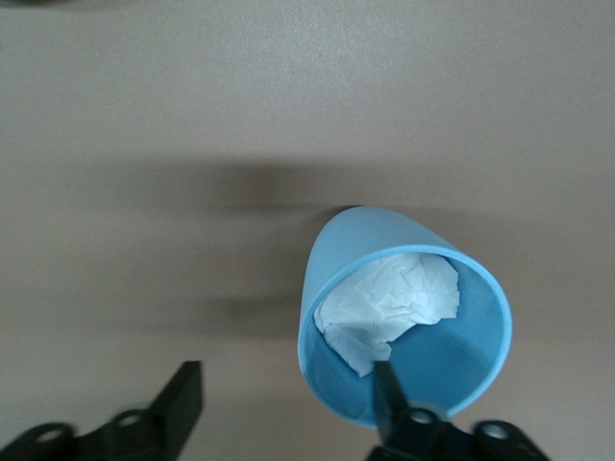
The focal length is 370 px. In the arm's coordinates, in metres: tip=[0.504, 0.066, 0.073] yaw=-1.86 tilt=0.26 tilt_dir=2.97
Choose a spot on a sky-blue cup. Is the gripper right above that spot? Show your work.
Sky-blue cup: at (447, 362)
Where the gripper would land: (290, 289)
Gap right in the picture ≈ 0.071 m
Gap up in the picture ≈ 0.004 m
Picture right, in the arm's axes = (cos(yaw), sin(yaw)) = (cos(-1.86), sin(-1.86)) = (-0.285, -0.958)
Picture up, in the arm's axes = (-sin(yaw), cos(yaw)) = (0.958, -0.285)
Move = gap right · picture right + gap up · picture up = 0.071 · (-0.285, -0.958) + 0.004 · (0.958, -0.285) = (-0.016, -0.069) m
New position = tip + move = (0.504, 0.066) + (-0.016, -0.069) = (0.488, -0.003) m
Distance to move = √((-0.016)² + (-0.069)²) = 0.071 m
Lined up (within 0.02 m)? 0.071 ≥ 0.02, so no
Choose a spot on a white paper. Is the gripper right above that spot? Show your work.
White paper: at (398, 292)
Where the gripper would land: (290, 289)
Gap right in the picture ≈ 0.056 m
Gap up in the picture ≈ 0.024 m
Picture right, in the arm's axes = (cos(yaw), sin(yaw)) = (cos(-1.86), sin(-1.86)) = (-0.285, -0.958)
Picture up, in the arm's axes = (-sin(yaw), cos(yaw)) = (0.958, -0.285)
Move = gap right · picture right + gap up · picture up = 0.056 · (-0.285, -0.958) + 0.024 · (0.958, -0.285) = (0.007, -0.060) m
New position = tip + move = (0.504, 0.066) + (0.007, -0.060) = (0.511, 0.006) m
Distance to move = √(0.007² + (-0.060)²) = 0.060 m
Lined up (within 0.02 m)? 0.060 ≥ 0.02, so no
